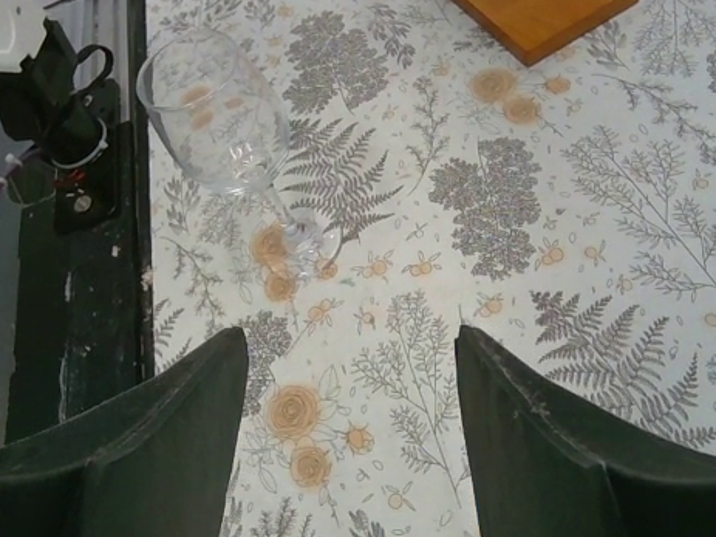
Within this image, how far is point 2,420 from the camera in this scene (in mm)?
506

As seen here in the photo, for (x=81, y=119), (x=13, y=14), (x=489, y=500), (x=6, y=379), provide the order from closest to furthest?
(x=489, y=500) → (x=13, y=14) → (x=6, y=379) → (x=81, y=119)

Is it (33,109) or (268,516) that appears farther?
(33,109)

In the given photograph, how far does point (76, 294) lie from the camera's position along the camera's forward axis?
1.807 ft

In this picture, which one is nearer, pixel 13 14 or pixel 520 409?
pixel 520 409

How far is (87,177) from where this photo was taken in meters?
0.611

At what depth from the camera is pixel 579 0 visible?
530 millimetres

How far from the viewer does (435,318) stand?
1.461ft

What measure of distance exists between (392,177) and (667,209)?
0.701 feet

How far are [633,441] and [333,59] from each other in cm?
57.9

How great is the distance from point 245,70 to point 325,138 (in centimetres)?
19.8

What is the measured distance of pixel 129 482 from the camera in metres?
0.074

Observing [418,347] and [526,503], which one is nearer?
[526,503]

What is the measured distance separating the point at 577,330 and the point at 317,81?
0.348 metres

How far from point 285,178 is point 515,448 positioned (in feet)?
1.558

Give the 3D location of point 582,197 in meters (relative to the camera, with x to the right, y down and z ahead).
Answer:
(0.170, -0.054, 0.460)

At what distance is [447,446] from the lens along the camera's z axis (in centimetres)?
40.0

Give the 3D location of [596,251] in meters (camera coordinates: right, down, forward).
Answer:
(0.171, -0.012, 0.436)

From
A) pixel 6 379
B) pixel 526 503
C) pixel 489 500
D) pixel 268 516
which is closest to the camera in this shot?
pixel 526 503

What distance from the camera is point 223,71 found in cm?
36.3

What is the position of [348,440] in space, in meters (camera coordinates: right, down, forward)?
(-0.006, 0.118, 0.420)

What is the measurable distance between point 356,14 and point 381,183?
223 mm

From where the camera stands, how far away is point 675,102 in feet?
1.567
